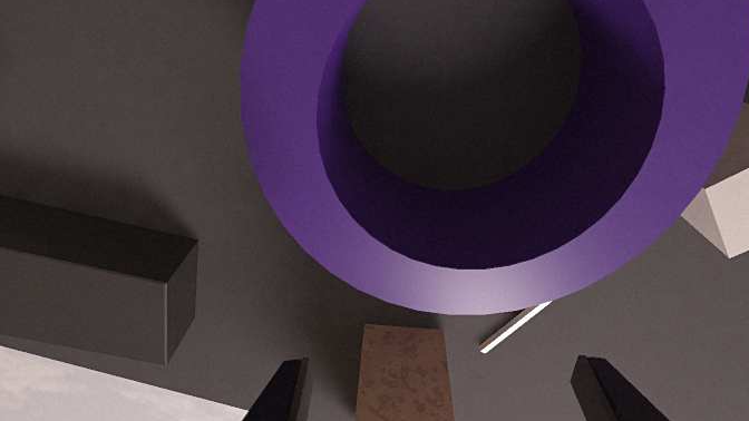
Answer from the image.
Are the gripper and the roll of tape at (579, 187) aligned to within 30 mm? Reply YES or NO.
NO

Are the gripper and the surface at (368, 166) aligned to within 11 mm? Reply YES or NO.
NO

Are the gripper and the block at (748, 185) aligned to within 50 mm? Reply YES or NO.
NO

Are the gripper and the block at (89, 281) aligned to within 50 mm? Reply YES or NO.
NO

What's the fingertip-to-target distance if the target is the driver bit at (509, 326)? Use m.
0.105 m

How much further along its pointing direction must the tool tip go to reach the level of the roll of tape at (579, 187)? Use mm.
46 mm

